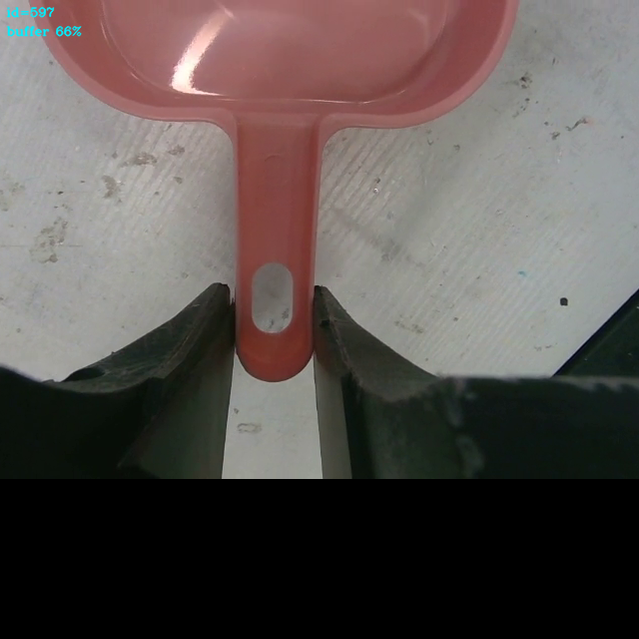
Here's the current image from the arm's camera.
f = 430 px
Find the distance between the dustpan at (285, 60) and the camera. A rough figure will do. about 15 cm
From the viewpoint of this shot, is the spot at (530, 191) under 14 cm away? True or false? false
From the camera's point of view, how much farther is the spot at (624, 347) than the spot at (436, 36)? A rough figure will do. about 6 cm
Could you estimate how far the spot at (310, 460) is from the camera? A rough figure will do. about 22 cm
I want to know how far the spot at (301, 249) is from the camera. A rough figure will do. about 14 cm
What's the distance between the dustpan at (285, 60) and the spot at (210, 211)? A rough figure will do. about 6 cm
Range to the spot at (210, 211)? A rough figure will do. about 17 cm
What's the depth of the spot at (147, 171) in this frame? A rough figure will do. about 16 cm
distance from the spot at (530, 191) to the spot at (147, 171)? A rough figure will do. about 15 cm
